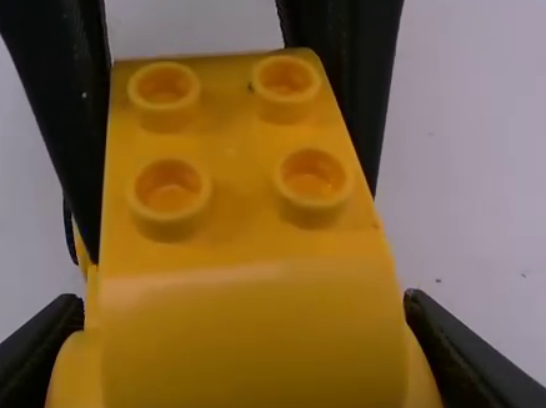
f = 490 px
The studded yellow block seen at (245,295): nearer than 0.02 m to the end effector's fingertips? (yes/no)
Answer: no
